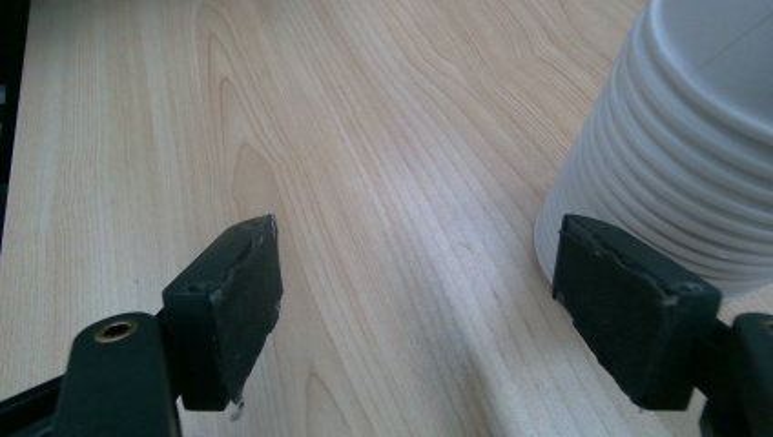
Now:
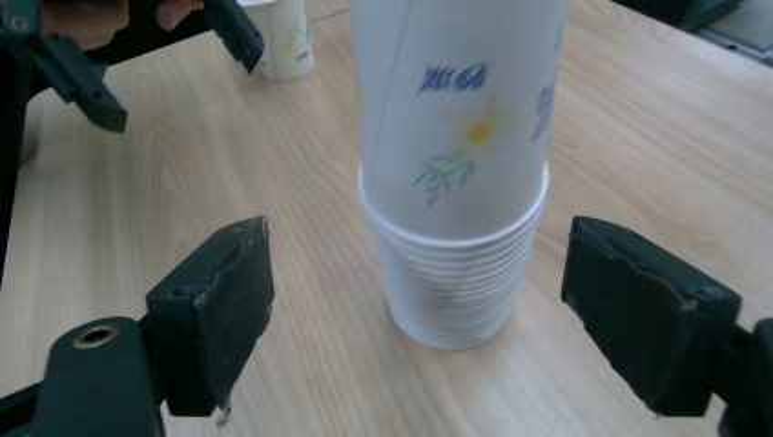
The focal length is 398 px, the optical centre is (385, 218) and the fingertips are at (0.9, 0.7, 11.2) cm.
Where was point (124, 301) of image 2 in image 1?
[170, 212]
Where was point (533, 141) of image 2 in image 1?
out of view
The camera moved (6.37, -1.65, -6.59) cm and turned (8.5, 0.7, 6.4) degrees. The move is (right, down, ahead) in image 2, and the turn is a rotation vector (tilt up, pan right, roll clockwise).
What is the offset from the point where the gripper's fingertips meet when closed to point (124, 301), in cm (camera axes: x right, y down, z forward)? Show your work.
Match in image 1: (170, 212)
Lens distortion: small
Corrected for the turn = (170, 212) rotated by (-8.5, -0.7, -6.4) degrees = (165, 296)
Disparity in x = 165 - 124 = 41 px
Pixels from centre = 165 - 385 = -220 px
Depth = (focal length * move right - pixels from centre * move ahead) / disparity = (398 * 6.37 - (-220) * (-6.59)) / 41 = (2535.26 - 1449.8) / 41 = 1085.46 / 41 = 26.5 cm
Right of the camera: about -17.5 cm
Down from the camera: about 5.6 cm
From the fingertips = (right, down, depth) - fingertips = (-17.5, 5.6, 26.5) - (0.9, 0.7, 11.2) = (-18.4, 4.9, 15.3) cm
Would the fingertips close on that exact spot? no
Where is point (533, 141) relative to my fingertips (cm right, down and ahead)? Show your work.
Match in image 1: out of view, so can't triangulate
Depth by eye: about 12.1 cm
Right of the camera = (x - centre x) * depth / focal length = (533 - 385) * 12.1 / 398 = 4.5 cm
Down from the camera = (y - centre y) * depth / focal length = (141 - 218) * 12.1 / 398 = -2.3 cm
From the fingertips = (right, down, depth) - fingertips = (4.5, -2.3, 12.1) - (0.9, 0.7, 11.2) = (3.6, -3.0, 0.9) cm
Would the fingertips close on that exact spot? no
